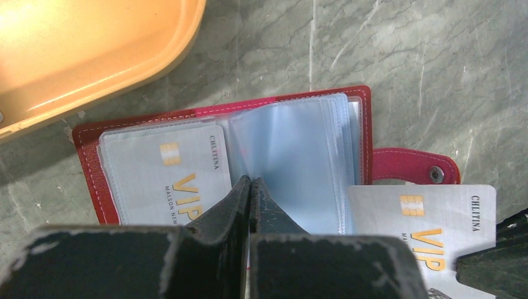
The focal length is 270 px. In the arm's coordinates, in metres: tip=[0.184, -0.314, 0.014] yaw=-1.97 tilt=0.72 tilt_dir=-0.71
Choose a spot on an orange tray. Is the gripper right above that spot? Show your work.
Orange tray: pixel (84, 49)
Where the gripper would land: (249, 178)
Offset right in the image ≈ -0.076 m
Offset up in the image ≈ 0.067 m
Image right, in the arm's axes = (cos(yaw), sin(yaw)) = (cos(-1.97), sin(-1.97)) = (-0.389, -0.921)
Image up, in the arm's axes = (-sin(yaw), cos(yaw)) = (0.921, -0.389)
Move = offset right × image right + offset up × image up = -0.076 × (-0.389, -0.921) + 0.067 × (0.921, -0.389) = (0.091, 0.044) m
Goal = tip + move = (0.184, -0.314) + (0.091, 0.044) = (0.275, -0.270) m
Length of the move = √(0.091² + 0.044²) = 0.101 m
Lined up (within 0.02 m)? 0.101 ≥ 0.02, so no
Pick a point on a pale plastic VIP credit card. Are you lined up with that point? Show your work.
Pale plastic VIP credit card: pixel (165, 167)
Where the gripper would land: (249, 178)
Offset right in the image ≈ -0.045 m
Offset up in the image ≈ 0.010 m
Image right, in the arm's axes = (cos(yaw), sin(yaw)) = (cos(-1.97), sin(-1.97)) = (-0.389, -0.921)
Image up, in the arm's axes = (-sin(yaw), cos(yaw)) = (0.921, -0.389)
Move = offset right × image right + offset up × image up = -0.045 × (-0.389, -0.921) + 0.010 × (0.921, -0.389) = (0.027, 0.038) m
Goal = tip + move = (0.184, -0.314) + (0.027, 0.038) = (0.211, -0.276) m
Length of the move = √(0.027² + 0.038²) = 0.047 m
Lined up (within 0.02 m)? 0.047 ≥ 0.02, so no
